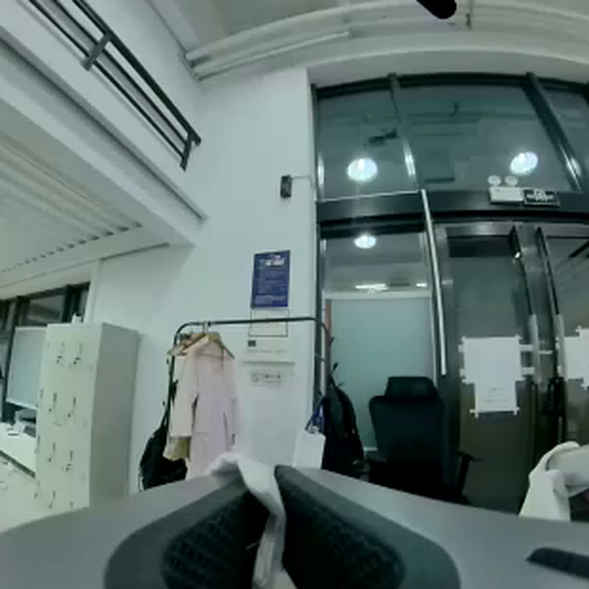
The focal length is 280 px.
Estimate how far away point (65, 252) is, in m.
3.033
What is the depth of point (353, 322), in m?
2.251
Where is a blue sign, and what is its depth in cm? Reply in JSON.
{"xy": [269, 277], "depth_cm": 229.3}
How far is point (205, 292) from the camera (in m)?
2.450
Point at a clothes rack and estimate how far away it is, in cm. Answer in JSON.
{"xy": [258, 326], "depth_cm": 224.4}
